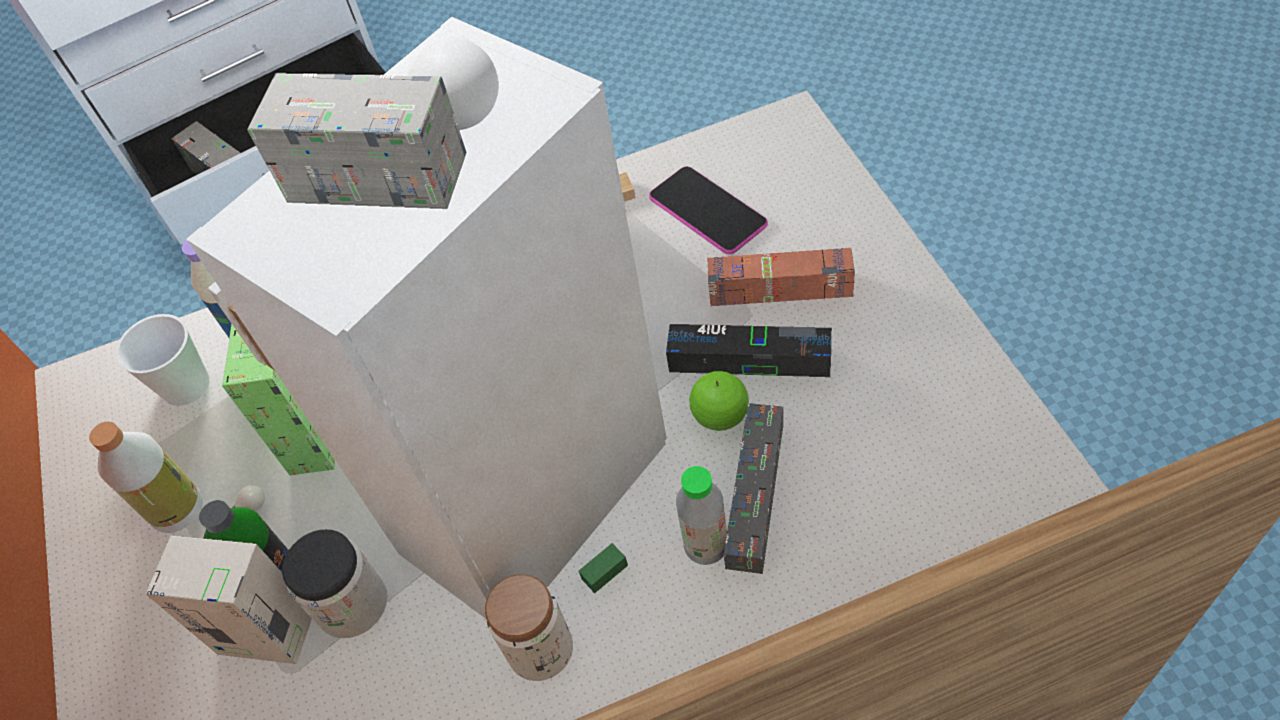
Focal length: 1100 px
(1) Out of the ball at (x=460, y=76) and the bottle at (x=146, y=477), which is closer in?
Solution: the ball
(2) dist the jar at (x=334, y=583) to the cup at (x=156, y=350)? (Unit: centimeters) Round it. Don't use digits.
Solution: forty-eight centimetres
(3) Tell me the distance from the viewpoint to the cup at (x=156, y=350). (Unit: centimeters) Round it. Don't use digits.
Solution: one hundred thirty-seven centimetres
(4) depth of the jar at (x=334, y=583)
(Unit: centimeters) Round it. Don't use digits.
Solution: one hundred eight centimetres
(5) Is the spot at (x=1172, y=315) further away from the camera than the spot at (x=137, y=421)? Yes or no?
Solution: yes
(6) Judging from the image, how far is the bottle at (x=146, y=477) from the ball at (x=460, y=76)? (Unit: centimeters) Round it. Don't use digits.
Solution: sixty-six centimetres
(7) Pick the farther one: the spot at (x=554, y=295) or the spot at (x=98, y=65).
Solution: the spot at (x=98, y=65)
